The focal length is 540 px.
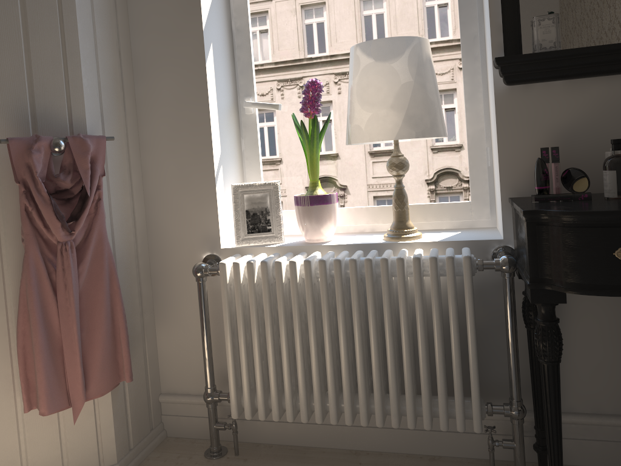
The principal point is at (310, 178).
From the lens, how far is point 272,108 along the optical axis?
2029 millimetres

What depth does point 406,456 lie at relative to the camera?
1739mm

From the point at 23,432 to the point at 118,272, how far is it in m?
0.53

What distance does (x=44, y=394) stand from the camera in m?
1.53

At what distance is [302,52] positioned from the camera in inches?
80.6

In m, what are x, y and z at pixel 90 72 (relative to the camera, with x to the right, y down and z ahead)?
(-0.71, -0.34, 1.72)

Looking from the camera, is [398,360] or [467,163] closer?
[398,360]

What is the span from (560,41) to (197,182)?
4.10 ft

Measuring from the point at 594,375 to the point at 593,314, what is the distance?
0.19 m

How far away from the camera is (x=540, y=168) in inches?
59.0

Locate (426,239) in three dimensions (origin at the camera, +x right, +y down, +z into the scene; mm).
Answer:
(382, 198, 1760)

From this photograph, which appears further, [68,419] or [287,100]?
[287,100]

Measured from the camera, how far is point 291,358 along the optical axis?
172 centimetres

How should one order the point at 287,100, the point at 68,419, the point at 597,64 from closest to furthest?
the point at 597,64 → the point at 68,419 → the point at 287,100

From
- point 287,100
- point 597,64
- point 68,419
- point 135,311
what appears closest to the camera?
point 597,64

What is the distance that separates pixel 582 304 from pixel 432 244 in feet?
1.55

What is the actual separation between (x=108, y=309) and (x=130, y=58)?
88cm

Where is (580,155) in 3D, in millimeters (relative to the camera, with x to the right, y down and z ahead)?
(798, -69, 1584)

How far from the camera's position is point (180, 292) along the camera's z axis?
1.95 meters

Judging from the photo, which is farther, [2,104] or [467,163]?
[467,163]

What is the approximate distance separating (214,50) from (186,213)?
60cm

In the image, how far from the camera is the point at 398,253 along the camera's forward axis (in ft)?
5.38

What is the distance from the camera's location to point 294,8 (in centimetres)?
204
